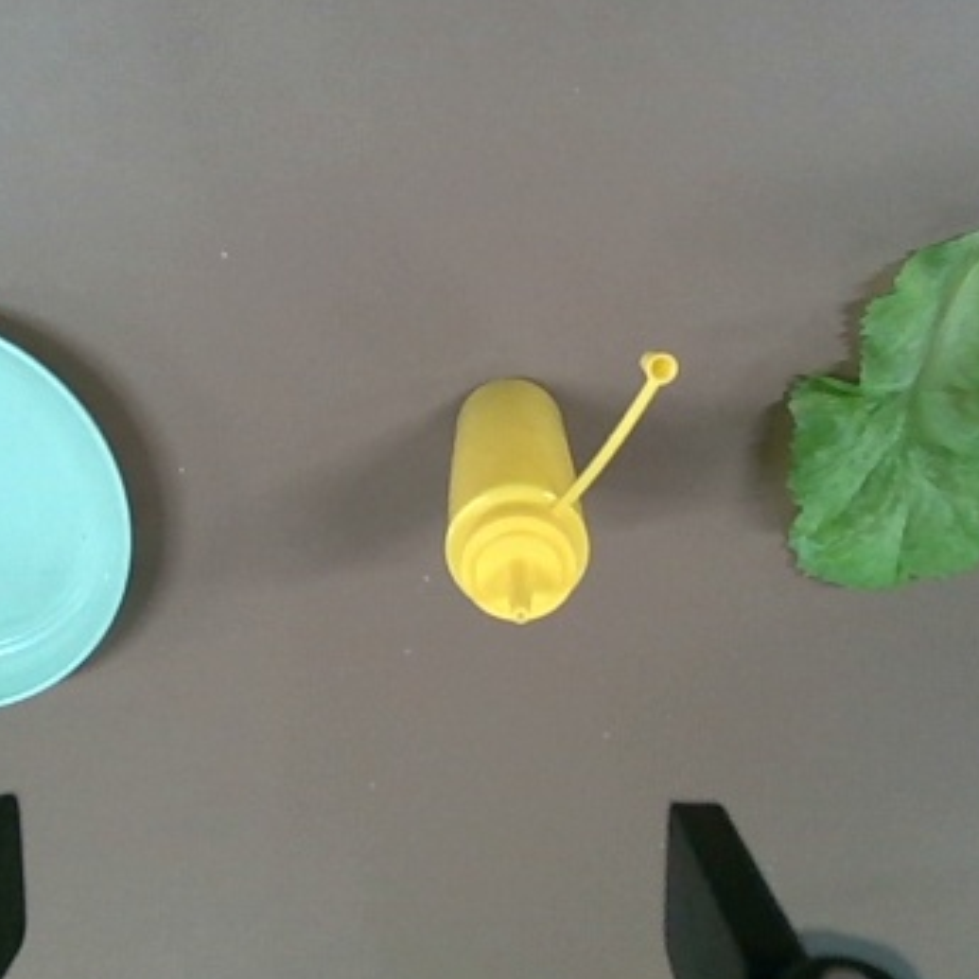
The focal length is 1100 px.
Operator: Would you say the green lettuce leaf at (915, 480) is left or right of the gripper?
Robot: right
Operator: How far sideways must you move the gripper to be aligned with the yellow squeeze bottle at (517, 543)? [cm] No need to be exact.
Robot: 4 cm to the right
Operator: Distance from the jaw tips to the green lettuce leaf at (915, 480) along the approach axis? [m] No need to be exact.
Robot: 0.32 m
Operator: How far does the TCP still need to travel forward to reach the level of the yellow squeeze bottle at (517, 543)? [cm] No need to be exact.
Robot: 19 cm
